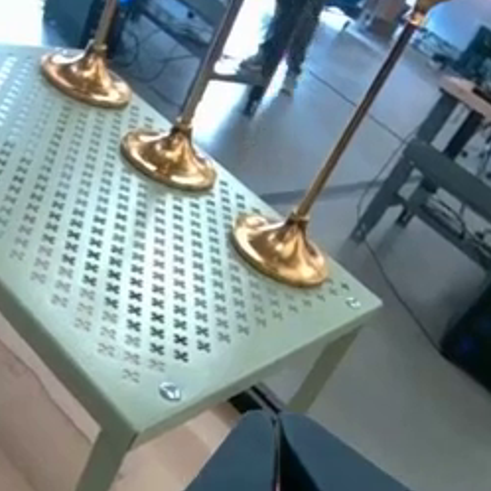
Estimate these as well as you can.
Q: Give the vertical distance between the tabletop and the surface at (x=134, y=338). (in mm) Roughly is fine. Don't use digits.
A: one hundred forty-seven millimetres
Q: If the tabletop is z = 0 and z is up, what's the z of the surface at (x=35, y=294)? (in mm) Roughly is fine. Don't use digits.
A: one hundred forty-eight millimetres
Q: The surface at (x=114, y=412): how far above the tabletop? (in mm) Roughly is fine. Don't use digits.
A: one hundred forty-seven millimetres
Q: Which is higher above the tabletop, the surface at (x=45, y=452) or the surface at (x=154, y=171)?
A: the surface at (x=154, y=171)
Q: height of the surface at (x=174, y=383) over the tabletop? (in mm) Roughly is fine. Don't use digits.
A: one hundred forty-eight millimetres
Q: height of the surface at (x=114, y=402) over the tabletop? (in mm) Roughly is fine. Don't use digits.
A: one hundred forty-nine millimetres
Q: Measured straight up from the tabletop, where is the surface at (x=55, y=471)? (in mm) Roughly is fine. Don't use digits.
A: zero millimetres
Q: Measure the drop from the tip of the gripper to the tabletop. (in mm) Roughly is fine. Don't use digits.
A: two hundred fifty-five millimetres
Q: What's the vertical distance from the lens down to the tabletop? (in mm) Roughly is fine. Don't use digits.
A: three hundred twenty-six millimetres
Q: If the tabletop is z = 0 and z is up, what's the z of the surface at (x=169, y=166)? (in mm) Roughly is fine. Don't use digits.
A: one hundred fifty-four millimetres
